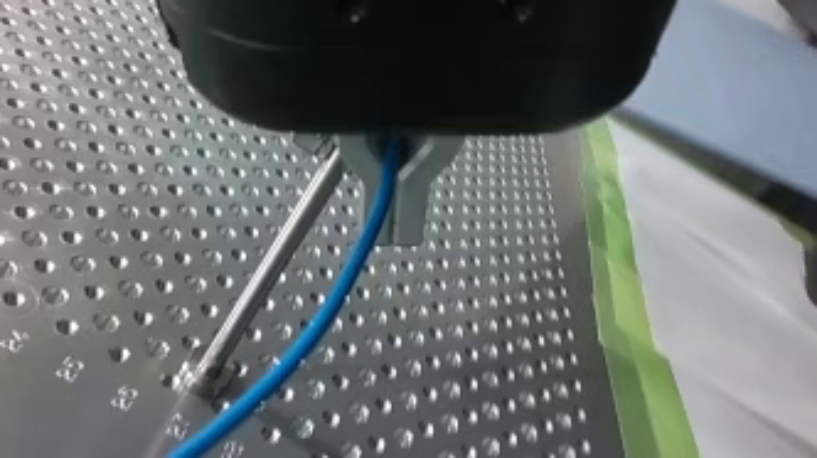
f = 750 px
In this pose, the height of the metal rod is 3.9 inches.
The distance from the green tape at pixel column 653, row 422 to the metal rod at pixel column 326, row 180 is 10.4 inches.
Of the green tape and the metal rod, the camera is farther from the green tape.
